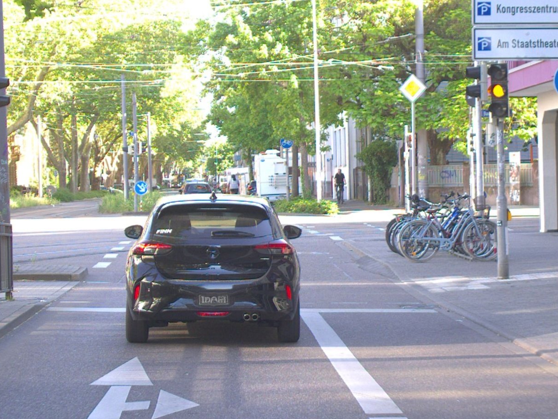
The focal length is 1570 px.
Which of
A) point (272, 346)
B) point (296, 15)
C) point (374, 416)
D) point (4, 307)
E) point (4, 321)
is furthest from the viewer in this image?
point (296, 15)

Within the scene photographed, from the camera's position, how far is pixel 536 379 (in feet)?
41.9

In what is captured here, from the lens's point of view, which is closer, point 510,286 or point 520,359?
point 520,359

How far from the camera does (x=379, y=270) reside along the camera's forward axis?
2747 centimetres

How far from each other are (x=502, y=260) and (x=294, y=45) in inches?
1592

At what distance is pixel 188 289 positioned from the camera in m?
14.4

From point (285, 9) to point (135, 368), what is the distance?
54.7 m

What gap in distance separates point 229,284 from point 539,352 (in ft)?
9.91

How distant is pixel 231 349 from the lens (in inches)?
591

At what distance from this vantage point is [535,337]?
52.0 feet

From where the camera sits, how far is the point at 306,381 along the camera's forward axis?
1264cm

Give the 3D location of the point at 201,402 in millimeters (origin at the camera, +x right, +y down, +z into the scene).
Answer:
(-562, 1379, 11327)

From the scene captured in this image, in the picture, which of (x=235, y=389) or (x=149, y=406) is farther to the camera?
(x=235, y=389)

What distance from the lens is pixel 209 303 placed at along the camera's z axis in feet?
46.8

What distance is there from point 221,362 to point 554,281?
1011cm

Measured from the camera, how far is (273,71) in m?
66.9

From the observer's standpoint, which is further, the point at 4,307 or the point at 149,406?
the point at 4,307

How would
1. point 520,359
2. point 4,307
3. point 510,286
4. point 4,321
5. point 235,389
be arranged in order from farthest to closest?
1. point 510,286
2. point 4,307
3. point 4,321
4. point 520,359
5. point 235,389

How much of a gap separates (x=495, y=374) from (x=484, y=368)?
33 cm

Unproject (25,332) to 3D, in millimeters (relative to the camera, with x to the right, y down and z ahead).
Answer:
(-2645, 1277, 16413)

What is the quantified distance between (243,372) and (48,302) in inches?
309

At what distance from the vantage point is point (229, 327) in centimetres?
1431

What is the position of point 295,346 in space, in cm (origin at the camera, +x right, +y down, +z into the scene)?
(15, 129, 1490)
